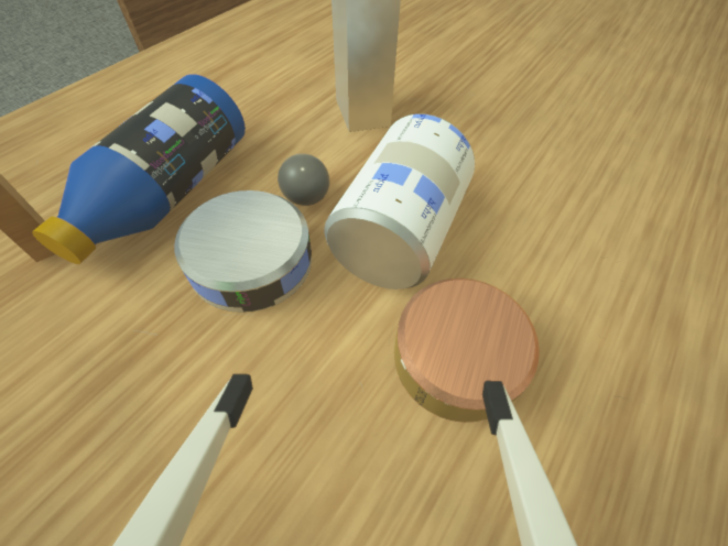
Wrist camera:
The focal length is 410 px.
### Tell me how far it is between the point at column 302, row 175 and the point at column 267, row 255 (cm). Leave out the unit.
7.5

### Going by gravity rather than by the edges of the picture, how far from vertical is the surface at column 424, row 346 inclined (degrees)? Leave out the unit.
90

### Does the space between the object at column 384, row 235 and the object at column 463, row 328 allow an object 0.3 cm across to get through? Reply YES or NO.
YES

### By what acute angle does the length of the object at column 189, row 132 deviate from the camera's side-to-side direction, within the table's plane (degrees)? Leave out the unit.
66

